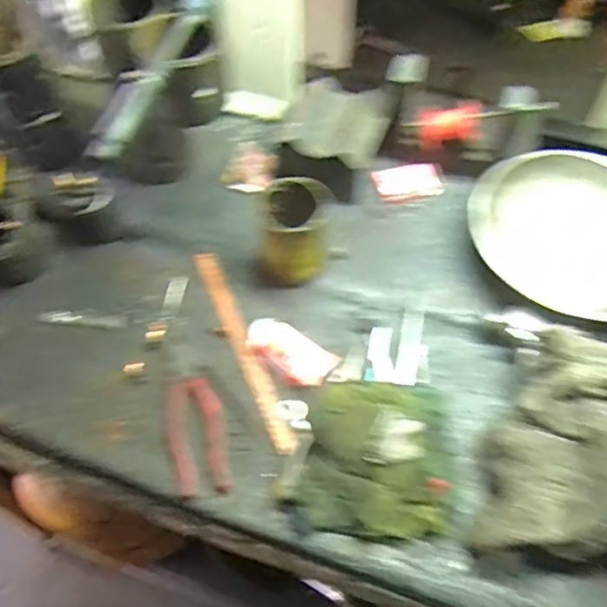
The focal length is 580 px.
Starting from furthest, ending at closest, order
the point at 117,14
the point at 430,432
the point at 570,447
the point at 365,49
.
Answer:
the point at 365,49
the point at 117,14
the point at 430,432
the point at 570,447

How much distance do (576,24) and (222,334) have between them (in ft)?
2.97

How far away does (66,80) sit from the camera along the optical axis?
33.61 inches

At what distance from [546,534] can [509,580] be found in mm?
77

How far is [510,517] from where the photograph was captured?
0.52 meters

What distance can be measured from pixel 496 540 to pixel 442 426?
121 mm

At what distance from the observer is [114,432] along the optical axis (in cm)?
62.7

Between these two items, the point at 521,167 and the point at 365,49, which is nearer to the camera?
the point at 521,167

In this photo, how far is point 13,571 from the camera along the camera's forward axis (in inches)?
49.74

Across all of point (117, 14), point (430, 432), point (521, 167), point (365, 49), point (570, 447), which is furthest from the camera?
point (365, 49)

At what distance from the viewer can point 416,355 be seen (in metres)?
0.65

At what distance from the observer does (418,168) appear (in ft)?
2.54

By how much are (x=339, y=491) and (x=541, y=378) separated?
0.745ft

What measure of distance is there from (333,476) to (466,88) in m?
1.11

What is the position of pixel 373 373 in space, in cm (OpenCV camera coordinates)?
(7.7, 7.7, 63.9)

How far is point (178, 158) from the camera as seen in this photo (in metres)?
0.79

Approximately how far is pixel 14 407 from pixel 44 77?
409mm

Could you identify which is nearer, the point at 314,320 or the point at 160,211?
the point at 314,320

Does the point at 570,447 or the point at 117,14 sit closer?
the point at 570,447

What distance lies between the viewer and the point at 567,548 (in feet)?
1.63

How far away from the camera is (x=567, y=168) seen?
742mm

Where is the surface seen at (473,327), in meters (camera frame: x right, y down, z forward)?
(0.196, 0.028, 0.670)

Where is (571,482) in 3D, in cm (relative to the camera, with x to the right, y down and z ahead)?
(23.8, 15.9, 51.3)
